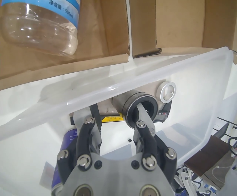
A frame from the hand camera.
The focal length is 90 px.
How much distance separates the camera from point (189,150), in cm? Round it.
18cm

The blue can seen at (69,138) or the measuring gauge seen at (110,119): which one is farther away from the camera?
the measuring gauge

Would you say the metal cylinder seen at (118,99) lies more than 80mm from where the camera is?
yes

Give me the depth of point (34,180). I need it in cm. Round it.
18cm

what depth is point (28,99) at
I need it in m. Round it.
0.13m

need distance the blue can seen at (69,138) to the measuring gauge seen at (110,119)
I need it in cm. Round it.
8cm

